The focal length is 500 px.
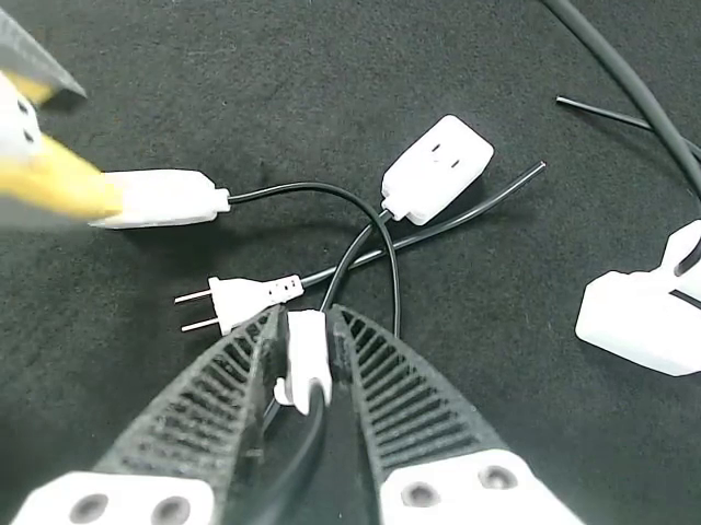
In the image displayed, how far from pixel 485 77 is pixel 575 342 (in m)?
0.15

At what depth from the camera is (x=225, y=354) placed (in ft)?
0.36

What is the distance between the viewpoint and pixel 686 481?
203mm

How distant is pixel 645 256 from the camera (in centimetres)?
24.1

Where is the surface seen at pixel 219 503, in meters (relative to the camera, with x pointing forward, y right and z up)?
(0.075, -0.019, -0.037)

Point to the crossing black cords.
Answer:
[378,252]

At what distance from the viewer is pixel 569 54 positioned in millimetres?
285

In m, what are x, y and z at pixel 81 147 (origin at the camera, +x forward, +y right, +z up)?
(0.238, -0.125, 0.051)

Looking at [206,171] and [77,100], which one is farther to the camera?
[206,171]

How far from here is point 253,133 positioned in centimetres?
24.9

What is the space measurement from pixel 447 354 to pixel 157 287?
129mm

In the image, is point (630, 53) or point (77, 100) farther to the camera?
point (630, 53)

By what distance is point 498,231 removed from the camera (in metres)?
0.24

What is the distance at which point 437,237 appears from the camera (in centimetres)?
23.6

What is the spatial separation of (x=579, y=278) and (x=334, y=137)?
0.14 m

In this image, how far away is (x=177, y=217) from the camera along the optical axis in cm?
20.1

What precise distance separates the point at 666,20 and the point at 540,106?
0.377 feet

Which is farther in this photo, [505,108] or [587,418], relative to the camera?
[505,108]
